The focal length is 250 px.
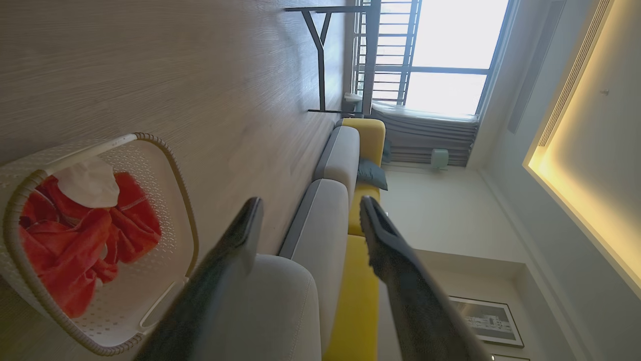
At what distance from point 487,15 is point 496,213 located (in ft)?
8.521

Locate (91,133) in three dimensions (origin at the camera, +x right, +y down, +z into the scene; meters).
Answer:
(-0.399, -0.069, 0.420)

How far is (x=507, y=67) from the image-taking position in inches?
124.60

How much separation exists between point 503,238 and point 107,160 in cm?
343.9

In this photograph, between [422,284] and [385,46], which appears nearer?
[422,284]

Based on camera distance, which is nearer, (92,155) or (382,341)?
(92,155)

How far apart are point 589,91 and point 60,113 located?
3.652 meters

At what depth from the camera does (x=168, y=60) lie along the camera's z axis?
1.874 ft

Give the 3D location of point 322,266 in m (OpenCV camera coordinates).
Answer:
(0.021, 0.492, 1.294)

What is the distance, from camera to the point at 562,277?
7.117 feet

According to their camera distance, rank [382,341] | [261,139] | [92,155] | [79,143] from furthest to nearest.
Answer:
[382,341] > [261,139] > [79,143] > [92,155]

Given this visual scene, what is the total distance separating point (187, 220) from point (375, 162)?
116.85 inches

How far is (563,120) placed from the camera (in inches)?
101.54

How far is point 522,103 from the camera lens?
320.8cm

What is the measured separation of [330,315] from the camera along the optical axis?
123.2 centimetres

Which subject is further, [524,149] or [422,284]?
[524,149]

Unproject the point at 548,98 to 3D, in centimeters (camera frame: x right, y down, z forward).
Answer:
(267.1, -86.7, 275.0)

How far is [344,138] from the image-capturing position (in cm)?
269.3

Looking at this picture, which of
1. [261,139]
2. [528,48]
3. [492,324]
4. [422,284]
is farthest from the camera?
[528,48]

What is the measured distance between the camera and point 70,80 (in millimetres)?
380

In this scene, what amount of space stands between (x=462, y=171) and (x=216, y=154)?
4.116 meters

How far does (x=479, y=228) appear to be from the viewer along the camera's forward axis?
2859 millimetres

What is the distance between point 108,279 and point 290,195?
122.3 centimetres
